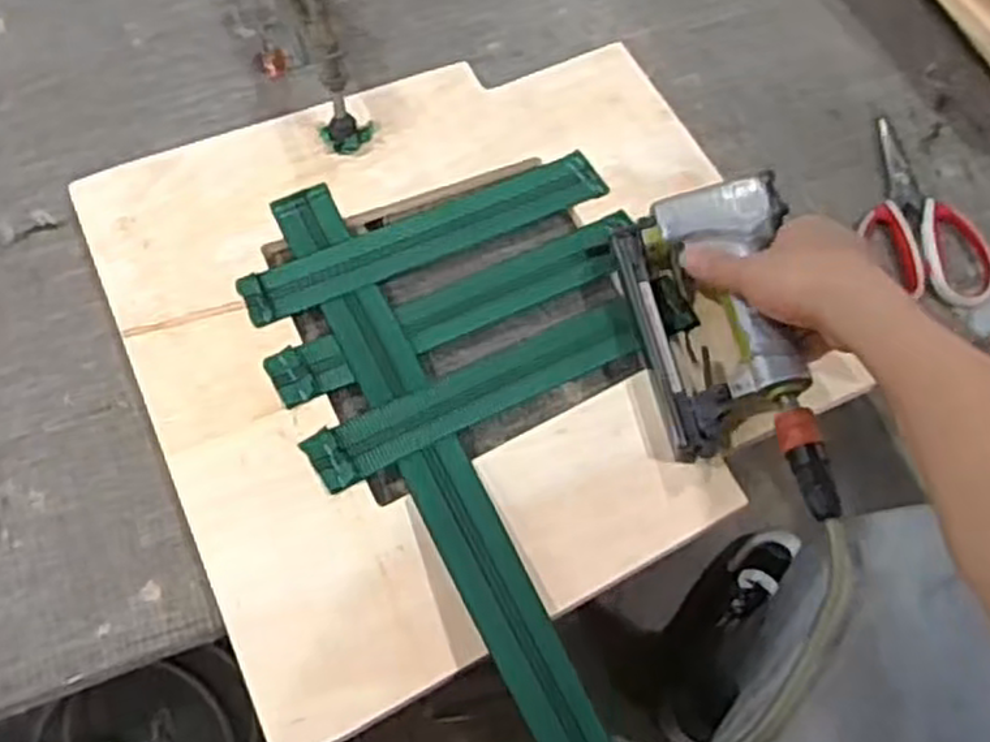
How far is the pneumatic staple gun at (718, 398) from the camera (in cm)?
64.8
